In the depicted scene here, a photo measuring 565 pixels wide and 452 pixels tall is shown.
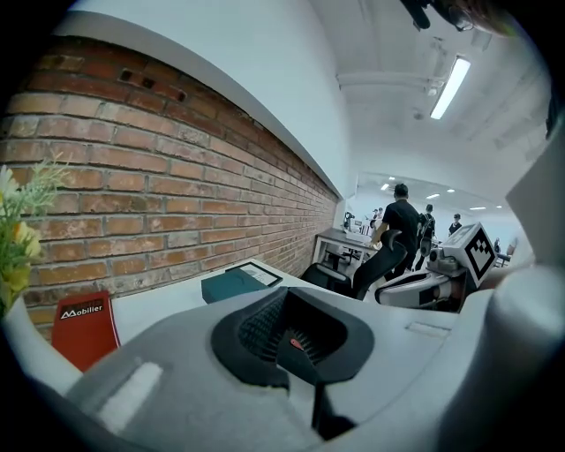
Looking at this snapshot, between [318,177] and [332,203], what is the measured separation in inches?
42.31

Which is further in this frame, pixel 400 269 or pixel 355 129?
pixel 355 129

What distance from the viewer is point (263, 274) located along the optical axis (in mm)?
571

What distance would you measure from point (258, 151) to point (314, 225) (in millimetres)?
1235

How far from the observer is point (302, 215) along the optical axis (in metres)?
1.249

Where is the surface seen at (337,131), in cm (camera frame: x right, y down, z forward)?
(63.8, -109.7, 135.4)

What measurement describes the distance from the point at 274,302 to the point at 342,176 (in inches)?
91.38

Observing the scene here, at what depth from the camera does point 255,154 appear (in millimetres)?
606

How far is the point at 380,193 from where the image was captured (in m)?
3.693

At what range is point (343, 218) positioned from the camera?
285.0 cm

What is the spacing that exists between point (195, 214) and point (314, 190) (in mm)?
1241

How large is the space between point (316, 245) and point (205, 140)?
1711 millimetres

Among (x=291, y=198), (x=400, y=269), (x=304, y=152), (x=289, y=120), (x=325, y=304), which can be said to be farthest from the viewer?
(x=400, y=269)

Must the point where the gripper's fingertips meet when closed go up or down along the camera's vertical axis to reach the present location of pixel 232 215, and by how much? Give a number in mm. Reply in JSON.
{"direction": "up", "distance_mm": 87}

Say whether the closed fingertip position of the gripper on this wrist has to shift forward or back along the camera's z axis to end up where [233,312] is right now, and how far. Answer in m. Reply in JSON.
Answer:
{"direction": "back", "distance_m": 0.045}

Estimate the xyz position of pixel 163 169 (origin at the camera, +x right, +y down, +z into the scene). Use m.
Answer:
(-0.357, -0.159, 0.300)

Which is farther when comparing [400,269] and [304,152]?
[400,269]

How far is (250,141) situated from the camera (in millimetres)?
555

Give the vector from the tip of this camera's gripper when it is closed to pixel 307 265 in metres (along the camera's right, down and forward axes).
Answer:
(0.311, 0.521, 1.654)

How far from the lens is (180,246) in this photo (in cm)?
39.0

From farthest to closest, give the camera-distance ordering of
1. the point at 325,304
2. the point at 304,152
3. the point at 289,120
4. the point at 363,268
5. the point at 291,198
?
the point at 363,268, the point at 291,198, the point at 304,152, the point at 289,120, the point at 325,304

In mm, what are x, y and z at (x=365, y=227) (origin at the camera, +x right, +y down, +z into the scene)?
(2400, 118, 3621)

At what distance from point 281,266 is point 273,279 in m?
0.549

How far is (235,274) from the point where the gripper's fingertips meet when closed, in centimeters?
38.1

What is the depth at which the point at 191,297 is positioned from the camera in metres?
0.346

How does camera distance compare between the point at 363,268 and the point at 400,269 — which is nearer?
the point at 363,268

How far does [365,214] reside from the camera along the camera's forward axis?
3937mm
